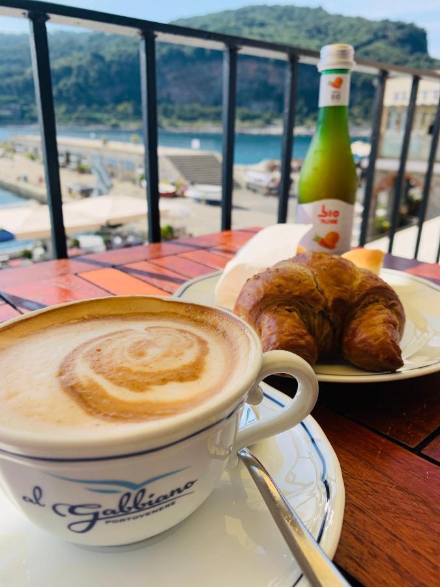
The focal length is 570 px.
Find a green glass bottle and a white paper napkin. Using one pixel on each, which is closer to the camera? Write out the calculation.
Green glass bottle: pixel (330, 160), depth ≈ 59.7 cm
White paper napkin: pixel (257, 259), depth ≈ 46.7 cm
Compare the depths: 46.7 < 59.7
Closer to the camera: white paper napkin
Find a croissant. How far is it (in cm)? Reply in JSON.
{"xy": [325, 311], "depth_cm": 38.0}
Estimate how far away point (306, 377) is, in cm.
28.3
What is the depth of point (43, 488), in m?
0.247
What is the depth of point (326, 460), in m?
0.289
